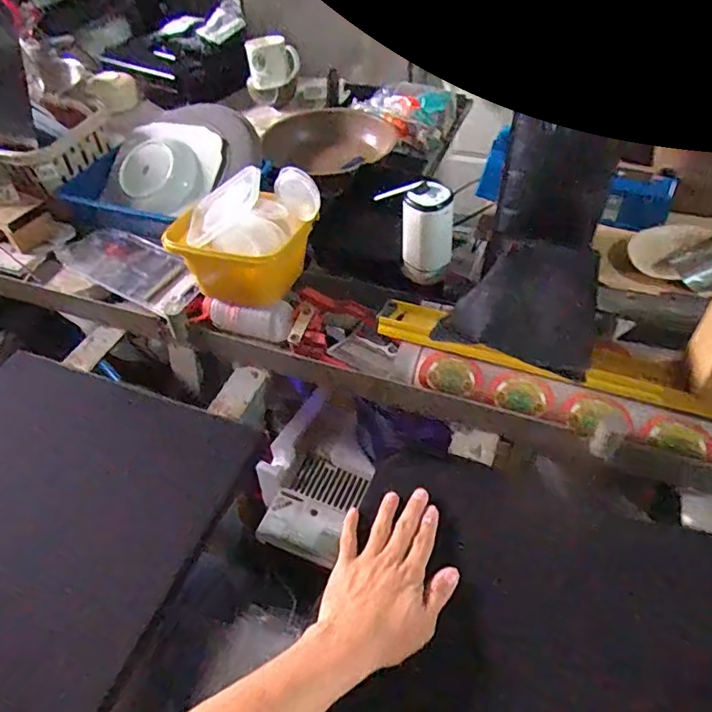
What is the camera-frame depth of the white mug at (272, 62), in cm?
129.6
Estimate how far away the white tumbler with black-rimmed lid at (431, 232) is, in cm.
74.0
